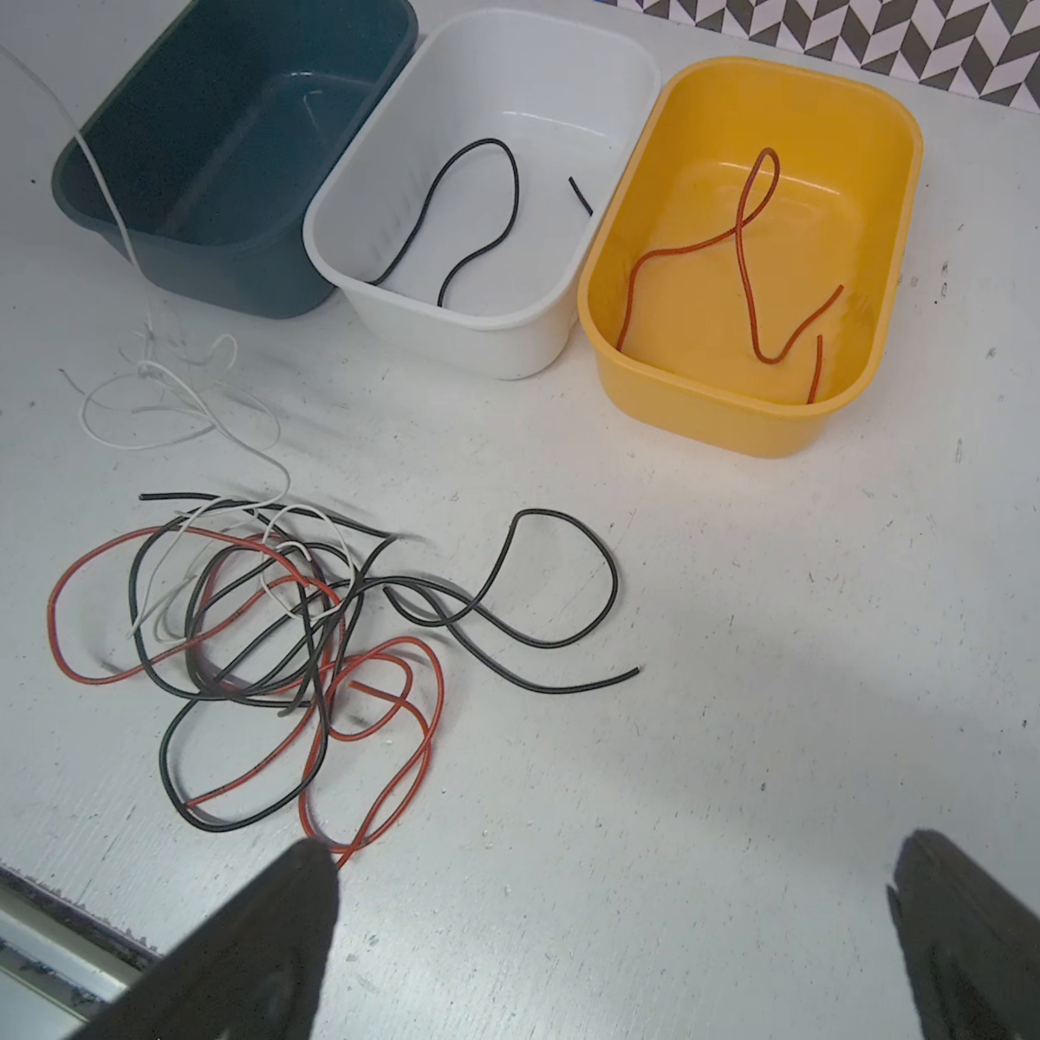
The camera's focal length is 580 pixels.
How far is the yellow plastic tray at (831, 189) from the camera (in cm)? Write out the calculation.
Physical size ≈ 25.4 cm
Edges: (700, 439), (793, 67)
Size in the image = √((793 − 700)² + (439 − 67)²) = 383 px
Depth = focal length × physical size ÷ size in the image = 580 × 25.4 ÷ 383 = 38.5 cm
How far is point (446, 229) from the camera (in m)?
0.44
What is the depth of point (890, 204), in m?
0.37
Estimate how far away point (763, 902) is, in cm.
26.3
